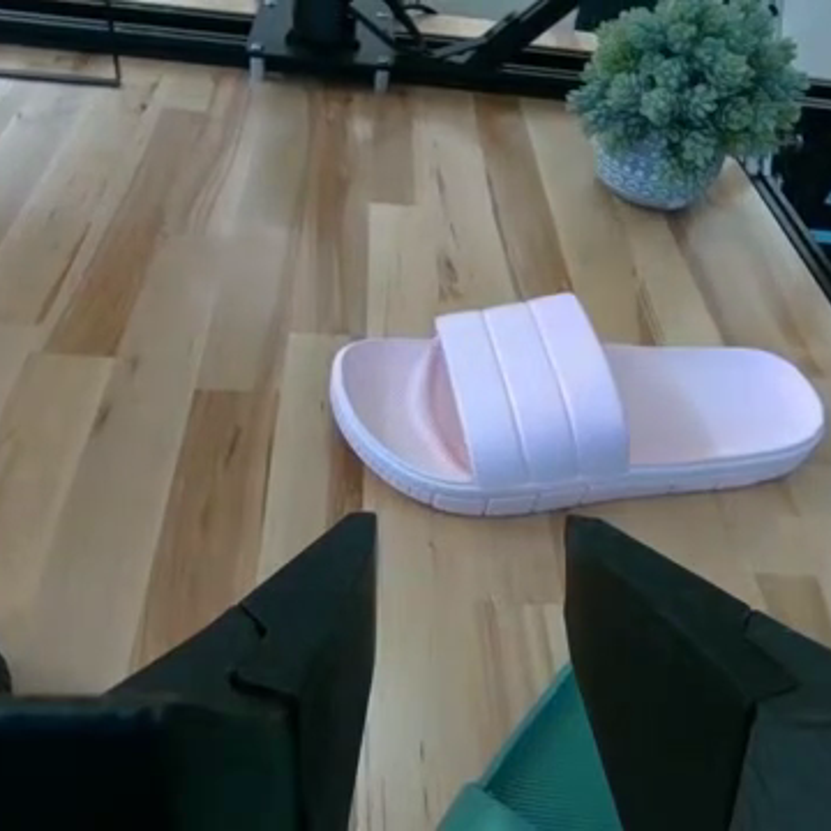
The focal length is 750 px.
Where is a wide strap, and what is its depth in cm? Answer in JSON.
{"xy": [538, 407], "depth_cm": 33.2}
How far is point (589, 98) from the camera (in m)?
0.519
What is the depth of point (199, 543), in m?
0.321
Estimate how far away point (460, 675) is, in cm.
29.5
